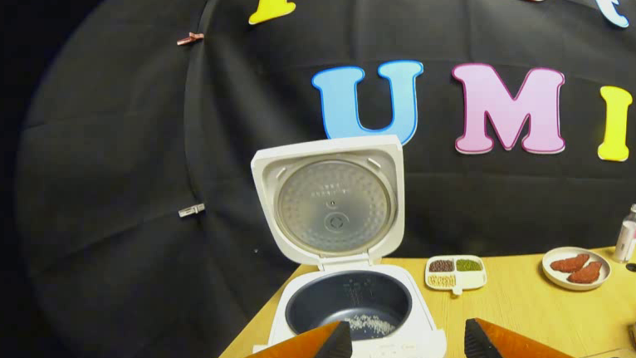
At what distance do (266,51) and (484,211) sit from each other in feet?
3.032

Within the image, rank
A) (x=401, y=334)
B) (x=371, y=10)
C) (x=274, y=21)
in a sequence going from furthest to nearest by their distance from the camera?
(x=274, y=21) → (x=371, y=10) → (x=401, y=334)

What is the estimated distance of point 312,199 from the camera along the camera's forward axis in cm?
44.1

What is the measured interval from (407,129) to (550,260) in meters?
0.593

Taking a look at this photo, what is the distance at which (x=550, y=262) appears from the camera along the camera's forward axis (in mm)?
464

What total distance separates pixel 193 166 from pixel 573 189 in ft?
4.194

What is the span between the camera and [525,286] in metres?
0.430

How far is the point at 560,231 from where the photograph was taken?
0.562 metres

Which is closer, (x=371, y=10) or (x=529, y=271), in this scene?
(x=529, y=271)

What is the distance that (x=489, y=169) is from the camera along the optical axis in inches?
25.04

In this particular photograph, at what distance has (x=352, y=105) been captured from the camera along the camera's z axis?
0.757 metres

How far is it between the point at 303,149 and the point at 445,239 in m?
0.582

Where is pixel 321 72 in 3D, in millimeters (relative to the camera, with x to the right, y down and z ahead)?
(-10, -370, 767)

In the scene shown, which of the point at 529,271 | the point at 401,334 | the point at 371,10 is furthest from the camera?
the point at 371,10

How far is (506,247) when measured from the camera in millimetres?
648

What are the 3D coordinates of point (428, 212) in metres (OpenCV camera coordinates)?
(0.323, 0.111, 0.729)

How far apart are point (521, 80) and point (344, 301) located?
795 millimetres

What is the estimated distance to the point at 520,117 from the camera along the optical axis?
1.862 feet

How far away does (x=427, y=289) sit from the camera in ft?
1.784

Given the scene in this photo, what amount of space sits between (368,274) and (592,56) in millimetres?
981

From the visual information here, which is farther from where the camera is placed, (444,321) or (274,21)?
(274,21)

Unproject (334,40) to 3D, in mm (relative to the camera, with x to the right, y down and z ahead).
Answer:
(13, -491, 732)

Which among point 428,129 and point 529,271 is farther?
point 428,129
